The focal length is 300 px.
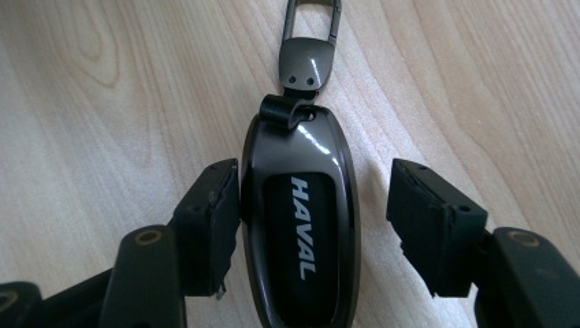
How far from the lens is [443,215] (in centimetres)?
6.8

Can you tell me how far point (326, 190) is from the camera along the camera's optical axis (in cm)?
9.4

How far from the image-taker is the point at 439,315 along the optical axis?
11.5cm

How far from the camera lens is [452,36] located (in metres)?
0.12

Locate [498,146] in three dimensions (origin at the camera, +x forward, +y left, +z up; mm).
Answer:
(117, -83, 7)

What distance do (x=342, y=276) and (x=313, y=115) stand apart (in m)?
0.05

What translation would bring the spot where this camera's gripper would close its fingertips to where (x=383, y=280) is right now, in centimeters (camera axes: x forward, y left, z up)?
(0.4, -2.8, -3.9)

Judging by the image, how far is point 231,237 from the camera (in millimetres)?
82

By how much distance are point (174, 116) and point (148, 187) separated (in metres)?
0.03

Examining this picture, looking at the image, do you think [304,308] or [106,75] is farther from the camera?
[106,75]

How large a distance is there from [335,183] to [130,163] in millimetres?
85

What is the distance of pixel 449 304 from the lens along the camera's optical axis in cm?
11.5

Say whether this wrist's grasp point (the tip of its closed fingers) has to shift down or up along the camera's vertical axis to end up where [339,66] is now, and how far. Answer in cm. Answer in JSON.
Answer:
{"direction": "up", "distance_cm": 4.6}

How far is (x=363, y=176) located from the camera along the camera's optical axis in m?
0.12

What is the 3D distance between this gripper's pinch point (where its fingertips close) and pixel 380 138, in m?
0.03

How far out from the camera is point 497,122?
0.12 meters

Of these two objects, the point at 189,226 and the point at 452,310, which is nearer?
the point at 189,226

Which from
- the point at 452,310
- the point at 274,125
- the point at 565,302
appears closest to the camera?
the point at 565,302

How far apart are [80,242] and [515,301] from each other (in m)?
0.14

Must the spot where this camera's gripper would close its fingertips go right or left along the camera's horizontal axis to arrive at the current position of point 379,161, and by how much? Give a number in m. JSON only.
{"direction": "right", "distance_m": 0.027}

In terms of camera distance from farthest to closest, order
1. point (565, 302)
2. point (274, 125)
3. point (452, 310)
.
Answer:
point (452, 310), point (274, 125), point (565, 302)

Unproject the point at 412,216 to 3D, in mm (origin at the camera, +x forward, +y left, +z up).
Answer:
(82, -34, -15)

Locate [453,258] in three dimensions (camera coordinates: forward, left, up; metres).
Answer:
(0.069, -0.038, -0.022)

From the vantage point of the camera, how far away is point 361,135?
0.12m

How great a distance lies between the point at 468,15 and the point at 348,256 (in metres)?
0.11

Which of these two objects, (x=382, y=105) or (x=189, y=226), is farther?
(x=382, y=105)

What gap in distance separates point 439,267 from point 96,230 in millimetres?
126
